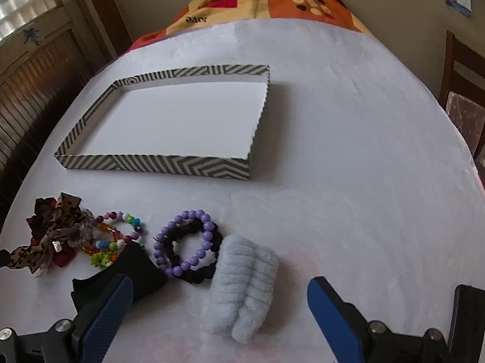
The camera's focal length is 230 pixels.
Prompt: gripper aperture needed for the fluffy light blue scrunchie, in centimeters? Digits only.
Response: 5

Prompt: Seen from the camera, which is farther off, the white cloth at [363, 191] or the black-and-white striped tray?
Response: black-and-white striped tray

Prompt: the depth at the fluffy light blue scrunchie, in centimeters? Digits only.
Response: 17

